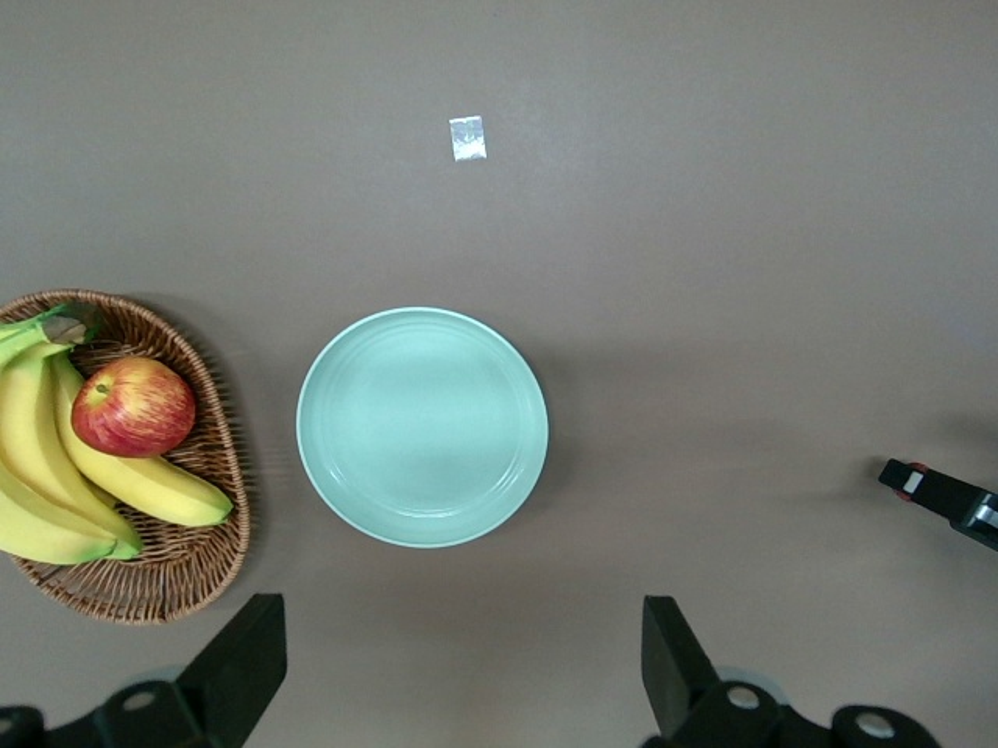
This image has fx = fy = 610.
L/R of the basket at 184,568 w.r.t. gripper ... left
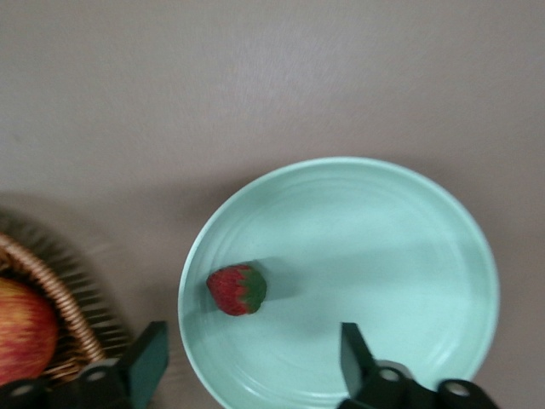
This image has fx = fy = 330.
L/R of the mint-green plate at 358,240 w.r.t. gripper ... right
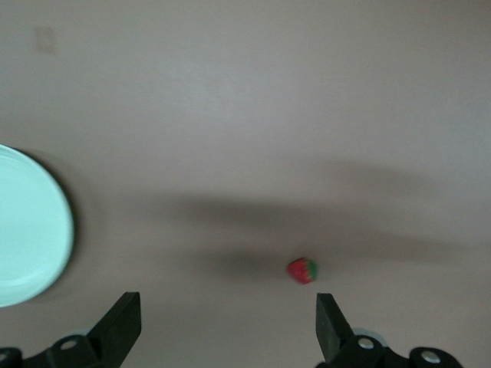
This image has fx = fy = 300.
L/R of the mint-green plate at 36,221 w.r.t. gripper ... left
